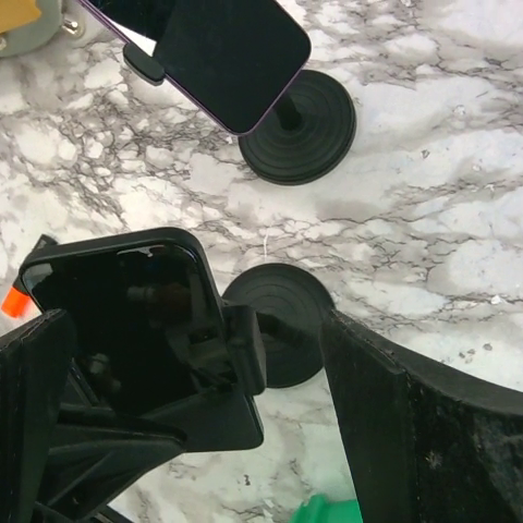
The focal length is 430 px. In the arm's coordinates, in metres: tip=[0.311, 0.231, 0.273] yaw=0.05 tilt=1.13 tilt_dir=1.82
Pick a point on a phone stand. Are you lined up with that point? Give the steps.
Phone stand: pixel (302, 138)
Spot straight below the gripper: (218, 325)
Gap right in the picture ≈ 0.005 m
Gap up in the picture ≈ 0.183 m
Picture right, in the arm's axes = (cos(yaw), sin(yaw)) = (cos(0.05), sin(0.05)) = (0.999, 0.050)
Picture up, in the arm's axes = (-sin(yaw), cos(yaw)) = (-0.050, 0.999)
Move = gap right × picture right + gap up × picture up = 0.005 × (0.999, 0.050) + 0.183 × (-0.050, 0.999) = (-0.004, 0.183) m
Goal = tip + move = (0.311, 0.231) + (-0.004, 0.183) = (0.307, 0.414) m
Length of the move = √((-0.004)² + 0.183²) = 0.183 m
Lined up (within 0.02 m)? 0.183 ≥ 0.02, so no
